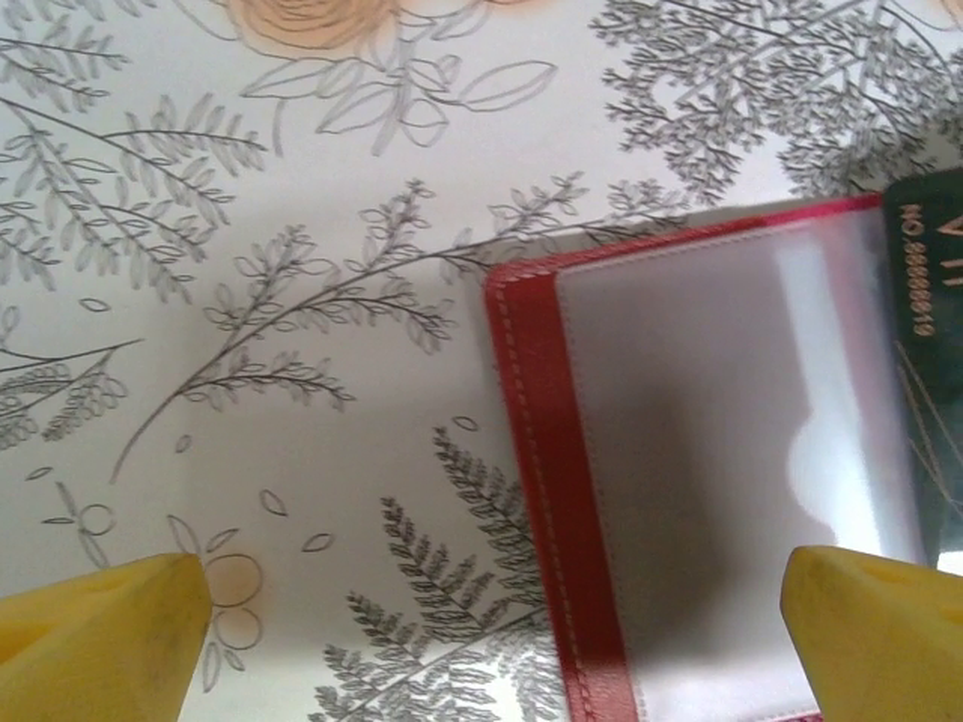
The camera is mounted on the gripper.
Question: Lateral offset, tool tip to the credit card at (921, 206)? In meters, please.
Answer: 0.083 m to the right.

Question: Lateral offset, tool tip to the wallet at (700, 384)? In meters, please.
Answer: 0.041 m to the right.

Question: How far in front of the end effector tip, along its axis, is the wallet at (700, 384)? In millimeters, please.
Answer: 35 mm.

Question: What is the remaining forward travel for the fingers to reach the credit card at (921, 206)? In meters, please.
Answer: 0.046 m.

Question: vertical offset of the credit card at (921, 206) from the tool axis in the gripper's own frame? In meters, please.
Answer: 0.050 m up.

